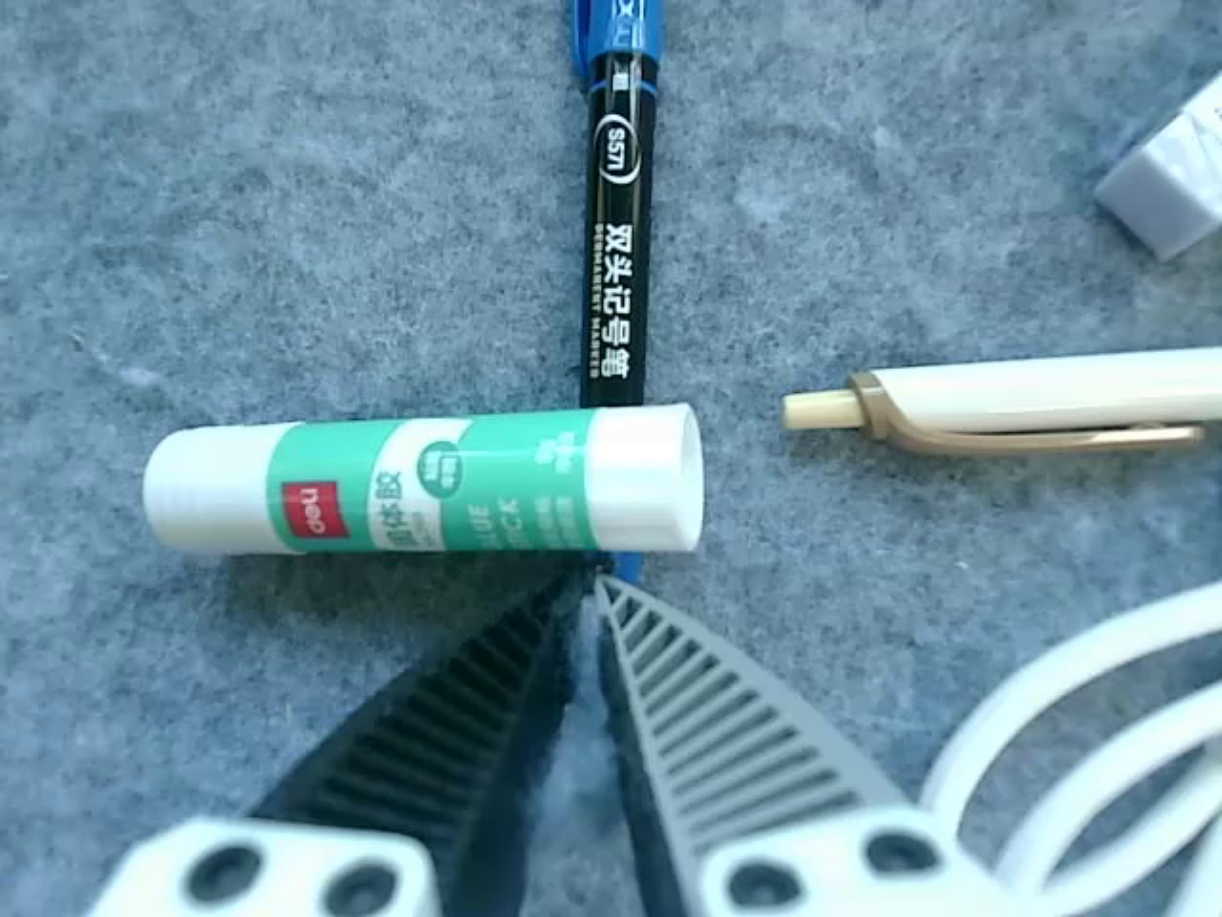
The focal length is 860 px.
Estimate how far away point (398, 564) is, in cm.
14.3
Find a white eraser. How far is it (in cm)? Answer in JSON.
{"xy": [1165, 182], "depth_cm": 12.8}
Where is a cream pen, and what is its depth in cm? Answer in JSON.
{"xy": [1032, 405], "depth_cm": 12.7}
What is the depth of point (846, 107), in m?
0.142
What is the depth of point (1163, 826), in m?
0.125
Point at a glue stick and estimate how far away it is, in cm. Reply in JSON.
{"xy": [422, 490], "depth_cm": 11.8}
